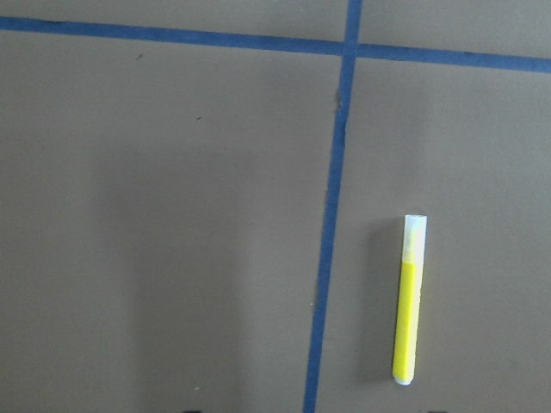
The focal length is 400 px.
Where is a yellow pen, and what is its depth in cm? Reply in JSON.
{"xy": [416, 223], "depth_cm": 30.4}
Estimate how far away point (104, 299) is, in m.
0.323
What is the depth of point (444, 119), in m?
0.302
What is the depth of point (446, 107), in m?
0.301
